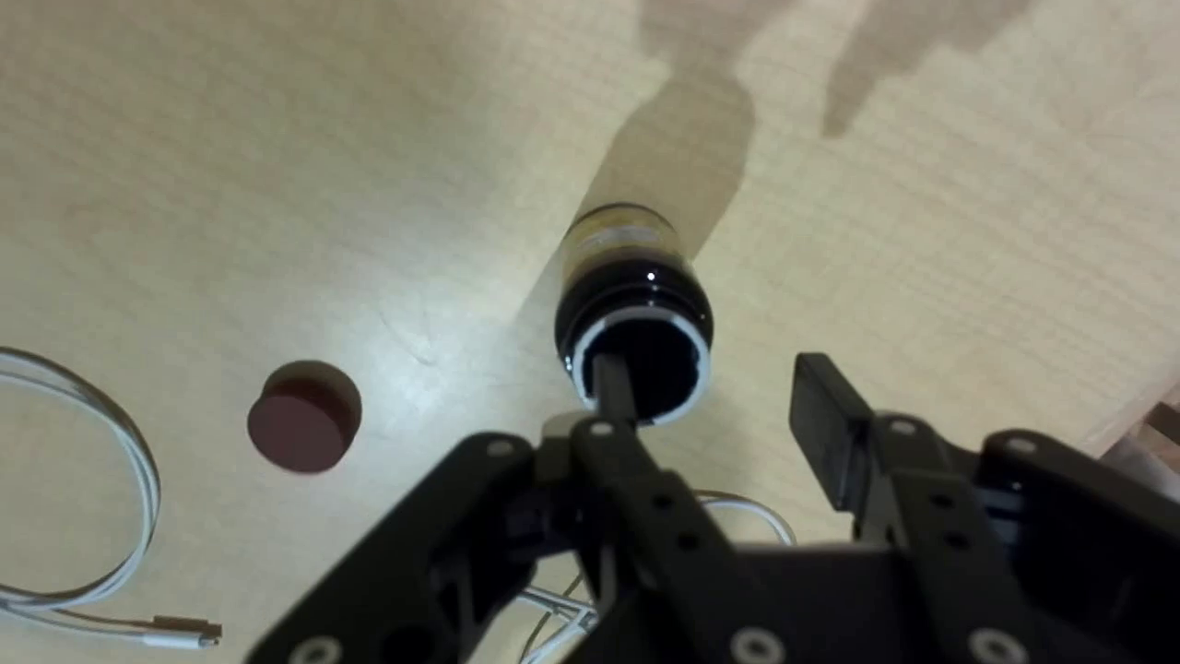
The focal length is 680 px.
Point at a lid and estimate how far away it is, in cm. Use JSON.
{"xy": [298, 428], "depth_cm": 26.0}
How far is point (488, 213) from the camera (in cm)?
24.9
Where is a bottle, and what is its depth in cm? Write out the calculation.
Location: (632, 286)
Edges: (557, 307), (713, 319)
Size in pixels = √((713 − 557)² + (319 − 307)²) = 156 px
True size ≈ 4.3 cm
Depth = focal length × true size ÷ size in pixels = 680 × 4.3 ÷ 156 = 18.7 cm
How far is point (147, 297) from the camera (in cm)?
26.0
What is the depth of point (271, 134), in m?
0.23
